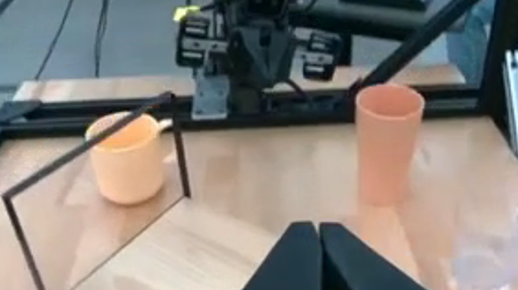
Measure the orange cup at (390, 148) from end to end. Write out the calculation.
True size ≈ 14.5 cm
Endpoints: (390, 83), (390, 204)
Apparent size = 204 − 83 = 121 px
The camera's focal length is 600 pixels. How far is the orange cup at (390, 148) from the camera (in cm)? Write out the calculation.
Depth = focal length × true size ÷ apparent size = 600 × 14.5 ÷ 121 = 71.9 cm
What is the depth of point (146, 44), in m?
3.13
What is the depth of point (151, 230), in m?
0.63
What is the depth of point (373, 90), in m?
0.70
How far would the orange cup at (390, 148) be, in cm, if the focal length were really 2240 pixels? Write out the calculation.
Depth = focal length × true size ÷ apparent size = 2240 × 14.5 ÷ 121 = 268.4 cm
